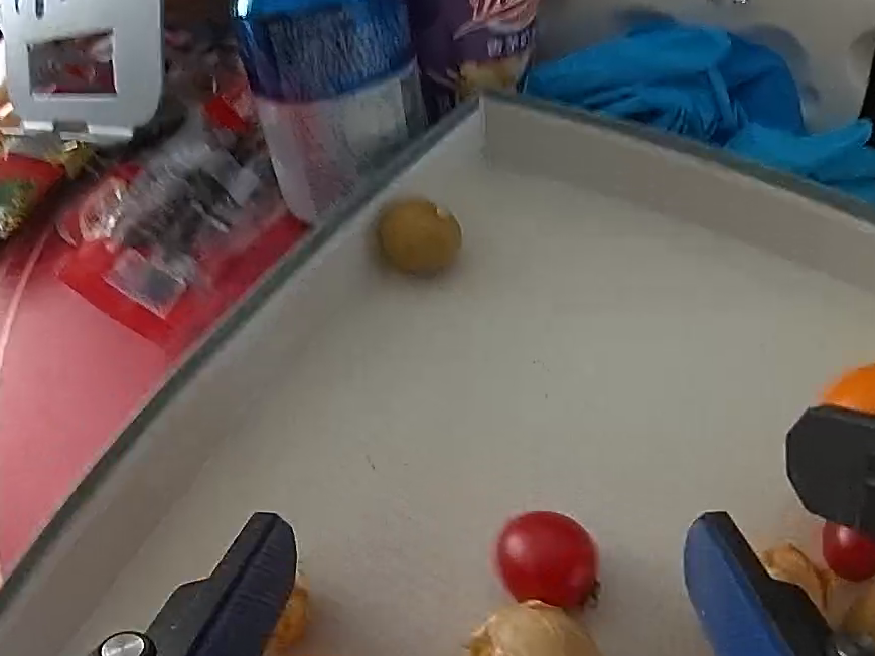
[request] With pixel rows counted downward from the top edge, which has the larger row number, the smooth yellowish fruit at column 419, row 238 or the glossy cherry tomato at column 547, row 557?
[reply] the glossy cherry tomato
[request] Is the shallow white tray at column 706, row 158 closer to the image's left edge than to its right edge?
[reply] no
